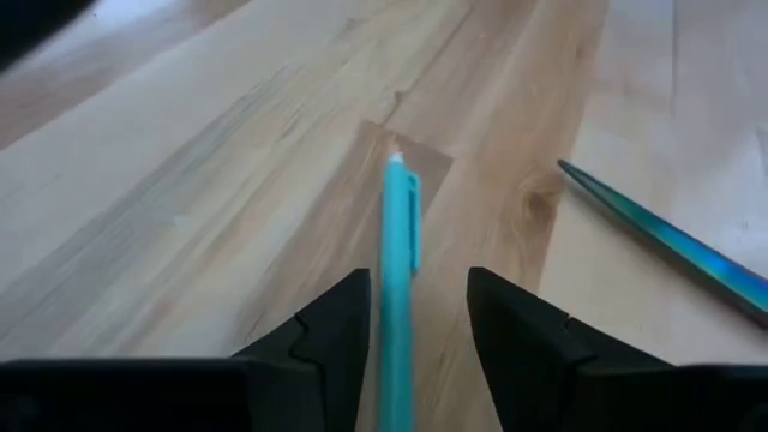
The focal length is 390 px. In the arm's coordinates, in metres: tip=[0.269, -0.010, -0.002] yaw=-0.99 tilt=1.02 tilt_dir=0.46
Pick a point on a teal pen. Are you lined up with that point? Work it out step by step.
Teal pen: at (399, 276)
Where the gripper would land, going straight down: (415, 300)
Gap right in the image ~ -0.006 m
Gap up in the image ~ 0.006 m
Image right, in the arm's axes = (cos(yaw), sin(yaw)) = (cos(-0.99), sin(-0.99)) = (0.549, -0.836)
Image up, in the arm's axes = (-sin(yaw), cos(yaw)) = (0.836, 0.549)
Move = gap right * image right + gap up * image up = -0.006 * (0.549, -0.836) + 0.006 * (0.836, 0.549) = (0.002, 0.008) m
New position = tip + move = (0.269, -0.010) + (0.002, 0.008) = (0.271, -0.002) m
Length of the move = sqrt(0.002**2 + 0.008**2) = 0.008 m
Lined up (within 0.02 m)? 0.008 < 0.02, so yes
